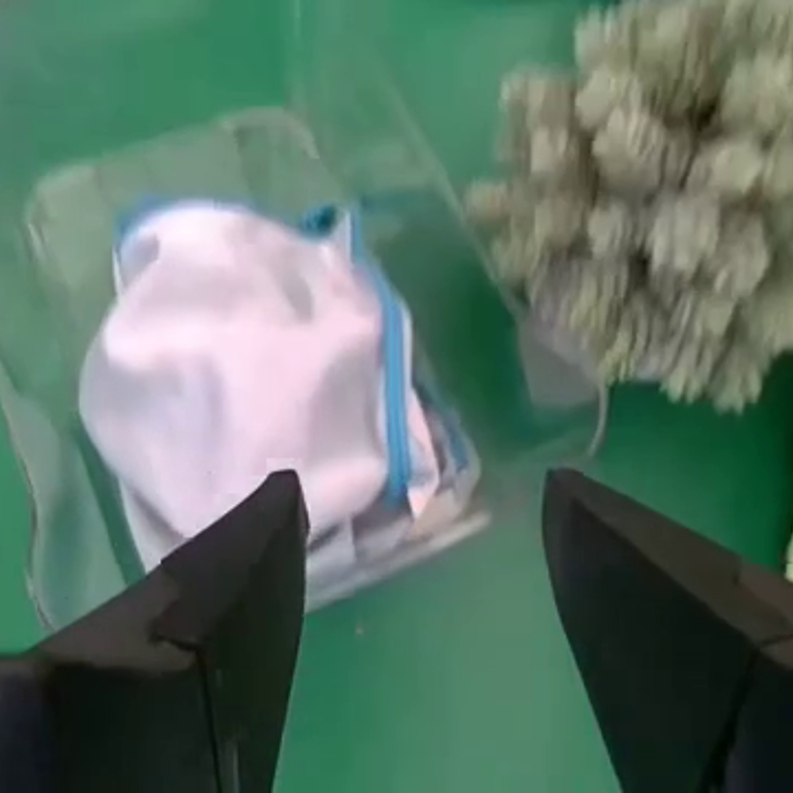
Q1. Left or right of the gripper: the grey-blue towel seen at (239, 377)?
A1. left

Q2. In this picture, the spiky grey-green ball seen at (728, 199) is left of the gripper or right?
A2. right

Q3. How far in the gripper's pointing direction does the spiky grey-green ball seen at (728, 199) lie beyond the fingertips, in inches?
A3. 4.9

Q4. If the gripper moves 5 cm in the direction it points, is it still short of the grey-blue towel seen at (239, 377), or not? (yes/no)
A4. Yes

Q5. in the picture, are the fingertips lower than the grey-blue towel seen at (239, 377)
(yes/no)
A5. Yes

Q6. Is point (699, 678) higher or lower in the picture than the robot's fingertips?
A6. Lower

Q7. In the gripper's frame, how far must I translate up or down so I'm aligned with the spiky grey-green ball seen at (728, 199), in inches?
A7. up: 1.5

